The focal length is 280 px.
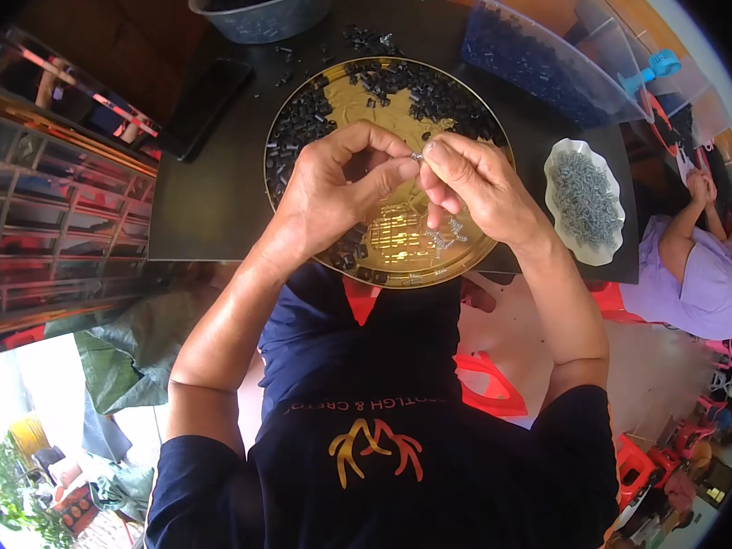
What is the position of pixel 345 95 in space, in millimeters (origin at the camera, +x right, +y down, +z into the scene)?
(-23, -225, 302)

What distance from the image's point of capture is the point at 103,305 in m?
0.51

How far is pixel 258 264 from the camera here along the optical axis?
211 millimetres

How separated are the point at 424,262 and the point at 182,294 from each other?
0.66 meters

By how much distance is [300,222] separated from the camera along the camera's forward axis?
193 mm

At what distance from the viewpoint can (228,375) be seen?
0.26 m

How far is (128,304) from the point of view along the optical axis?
0.54 metres

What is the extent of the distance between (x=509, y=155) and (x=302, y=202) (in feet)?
0.94

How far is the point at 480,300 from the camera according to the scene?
103.3 cm

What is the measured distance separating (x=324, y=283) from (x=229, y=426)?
27.9 centimetres

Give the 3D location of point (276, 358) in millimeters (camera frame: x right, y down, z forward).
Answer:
(-152, 142, 446)

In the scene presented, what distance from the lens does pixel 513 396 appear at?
70.7 cm

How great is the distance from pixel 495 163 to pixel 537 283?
5.51 inches

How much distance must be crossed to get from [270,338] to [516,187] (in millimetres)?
423

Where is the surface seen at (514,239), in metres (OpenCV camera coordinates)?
(0.117, -0.028, 0.199)

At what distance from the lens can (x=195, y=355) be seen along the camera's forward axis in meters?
0.24

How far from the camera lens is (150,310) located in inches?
22.50

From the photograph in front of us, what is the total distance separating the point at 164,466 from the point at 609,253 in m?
0.60
